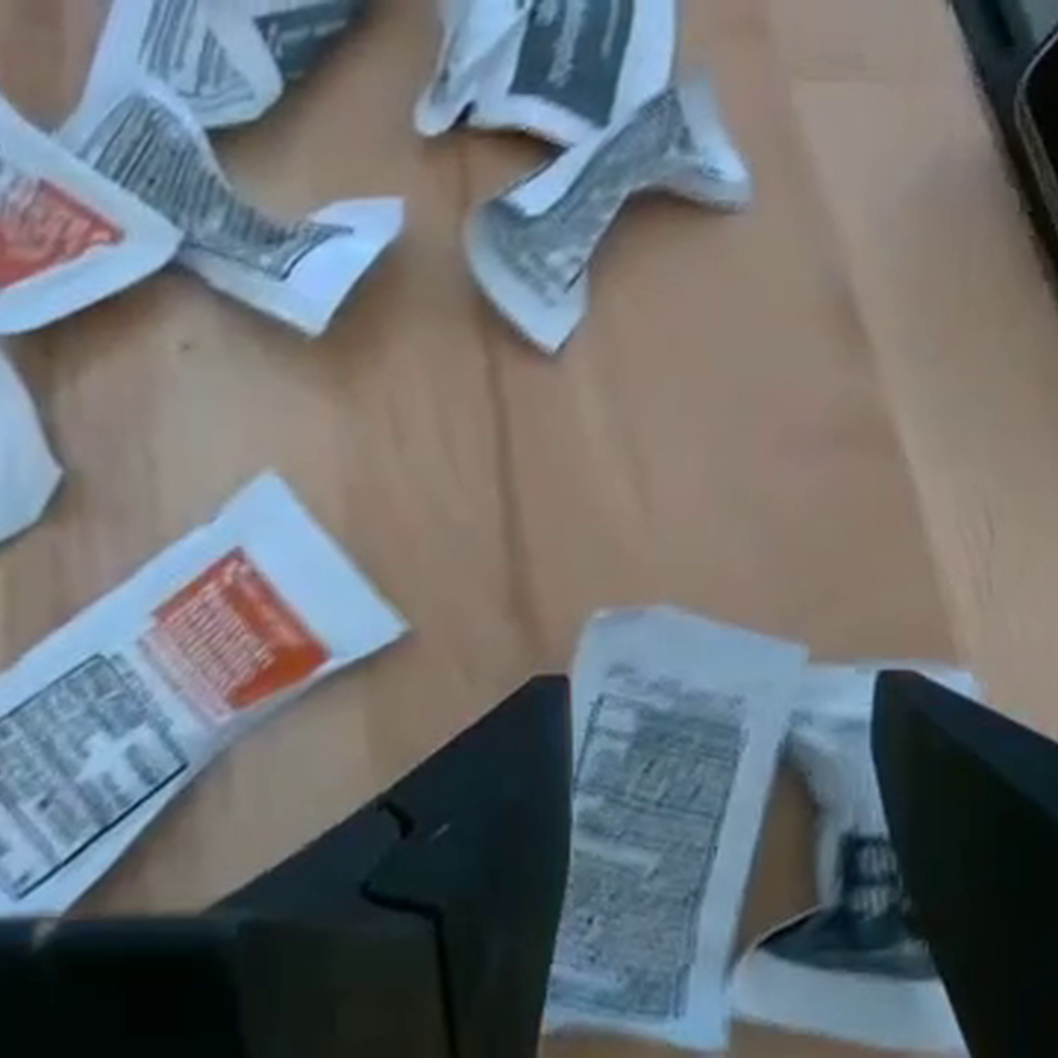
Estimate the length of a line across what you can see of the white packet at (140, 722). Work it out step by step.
Physical size ≈ 2.7 cm
Opposite edges: (69, 624), (185, 783)
Size in pixels = sqrt((185 - 69)^2 + (783 - 624)^2) = 197 px
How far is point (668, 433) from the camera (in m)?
0.16
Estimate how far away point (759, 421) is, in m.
0.16
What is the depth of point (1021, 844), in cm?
7.4
